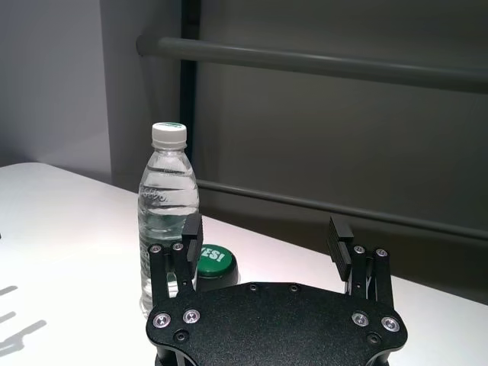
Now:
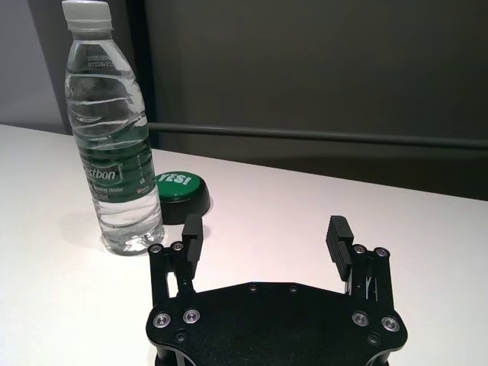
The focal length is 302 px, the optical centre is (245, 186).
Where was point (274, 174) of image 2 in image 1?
[299, 253]
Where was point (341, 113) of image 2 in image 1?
[369, 189]
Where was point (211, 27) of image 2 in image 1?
[254, 98]
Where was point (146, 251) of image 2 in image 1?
hidden
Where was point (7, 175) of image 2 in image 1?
[61, 222]
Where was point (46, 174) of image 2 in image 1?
[94, 225]
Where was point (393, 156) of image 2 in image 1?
[418, 236]
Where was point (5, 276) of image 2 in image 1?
[54, 331]
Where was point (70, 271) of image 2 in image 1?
[109, 335]
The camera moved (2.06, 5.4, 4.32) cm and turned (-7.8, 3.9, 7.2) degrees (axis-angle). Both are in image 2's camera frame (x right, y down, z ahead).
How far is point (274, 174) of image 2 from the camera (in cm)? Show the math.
In image 1: (299, 253)
Lens distortion: small
With the camera's turn undone = (299, 253) rotated by (7.8, -3.9, -7.2) degrees = (282, 205)
Shift in y = 205 - 174 = 31 px
Pixels from centre = 205 - 186 = 19 px
Depth = (focal length * move down - pixels from centre * move ahead) / shift = (302 * 5.4 - 19 * 4.32) / 31 = (1630.8 - 82.08) / 31 = 1548.72 / 31 = 50.0 cm
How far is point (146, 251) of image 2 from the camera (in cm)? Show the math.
In image 1: hidden, so can't triangulate
Estimated depth: about 32.2 cm
